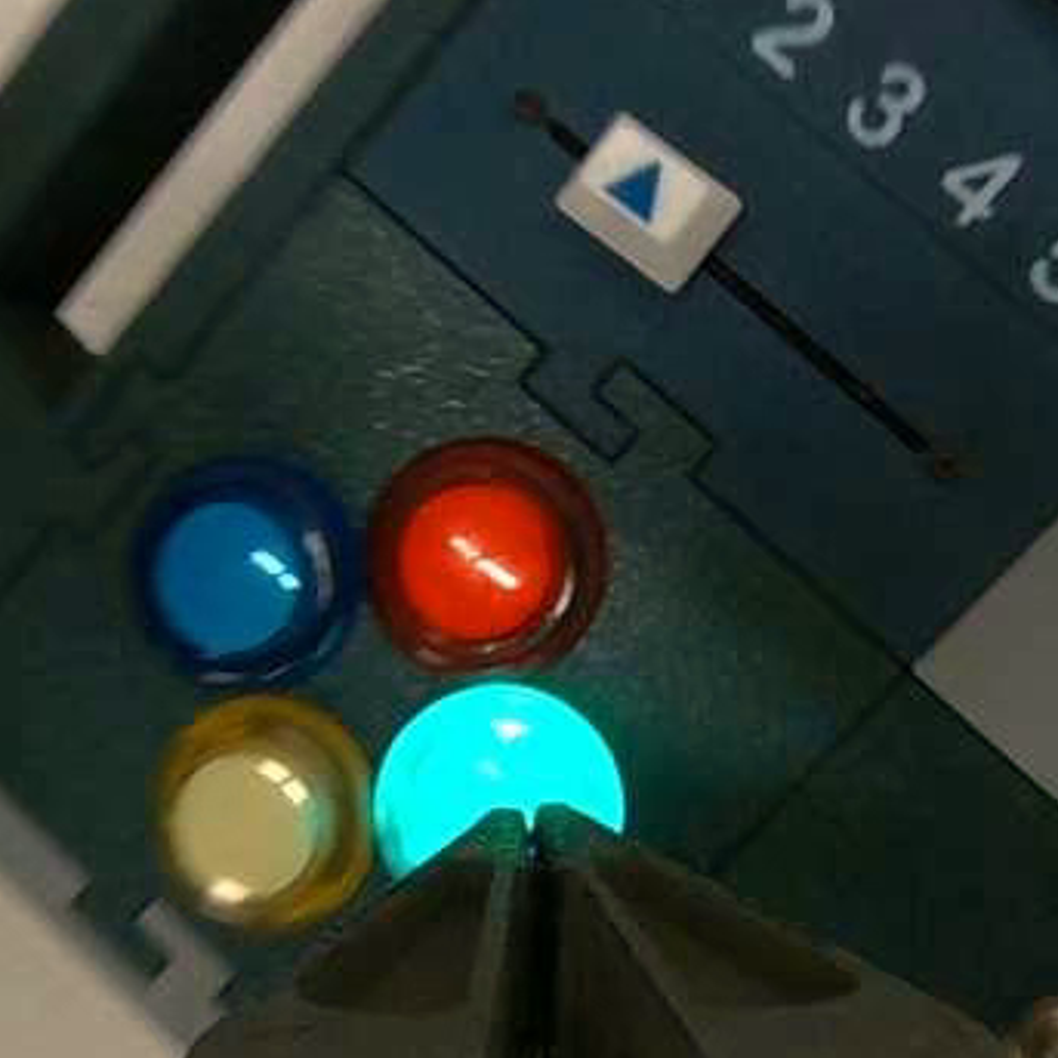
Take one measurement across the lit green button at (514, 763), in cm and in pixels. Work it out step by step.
Actual size ≈ 3.1 cm
Edges: (375, 791), (605, 746)
Size in the image = √((605 − 375)² + (791 − 746)²) = 234 px
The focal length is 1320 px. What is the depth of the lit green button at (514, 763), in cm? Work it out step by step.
Depth = focal length × actual size / size in the image = 1320 × 3.1 / 234 = 17.5 cm
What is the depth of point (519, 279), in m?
0.170
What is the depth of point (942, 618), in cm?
16.5
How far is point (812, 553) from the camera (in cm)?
16.7
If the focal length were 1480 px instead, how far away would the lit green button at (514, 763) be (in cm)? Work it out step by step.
Depth = focal length × actual size / size in the image = 1480 × 3.1 / 234 = 19.6 cm
